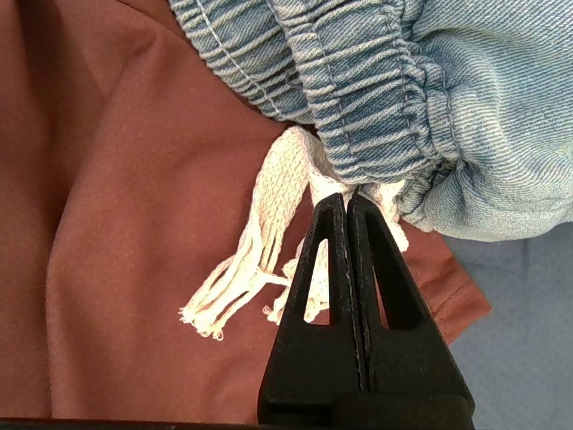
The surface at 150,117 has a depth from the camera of 6.2 inches.
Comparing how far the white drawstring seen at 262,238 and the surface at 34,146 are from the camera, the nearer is the surface at 34,146.
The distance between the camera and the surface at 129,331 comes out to 6.9 inches.
